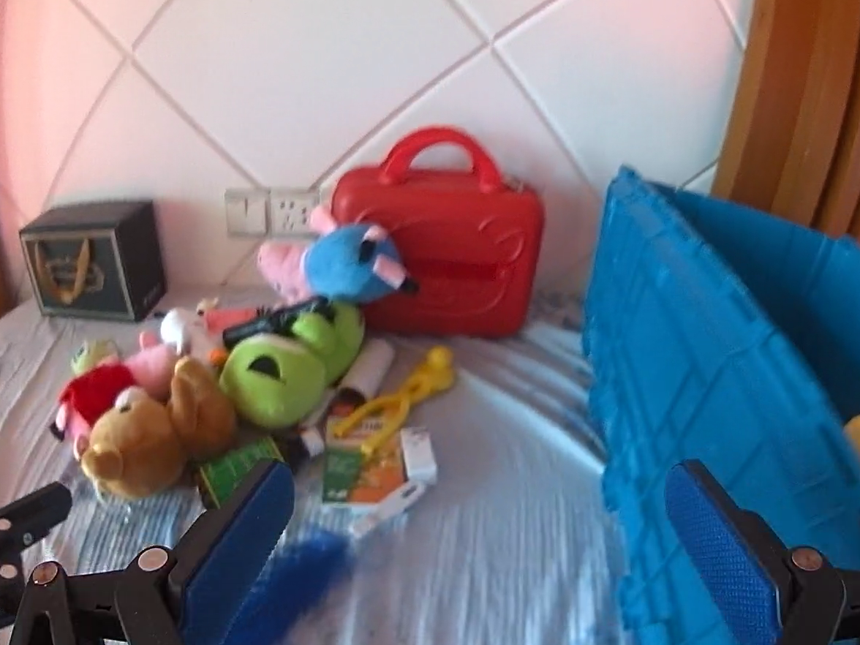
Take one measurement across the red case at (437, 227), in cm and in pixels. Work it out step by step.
Actual size ≈ 28.7 cm
Edge pixels: (434, 334), (440, 126)
Size in pixels = √((440 − 434)² + (334 − 126)²) = 208 px
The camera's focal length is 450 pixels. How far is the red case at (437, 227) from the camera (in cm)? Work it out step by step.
Distance = focal length × actual size / size in pixels = 450 × 28.7 / 208 = 62.1 cm
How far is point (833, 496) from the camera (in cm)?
12.4
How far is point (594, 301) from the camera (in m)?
0.524
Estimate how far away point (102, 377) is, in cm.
36.8
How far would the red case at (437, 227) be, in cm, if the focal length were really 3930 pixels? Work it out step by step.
Distance = focal length × actual size / size in pixels = 3930 × 28.7 / 208 = 542.3 cm
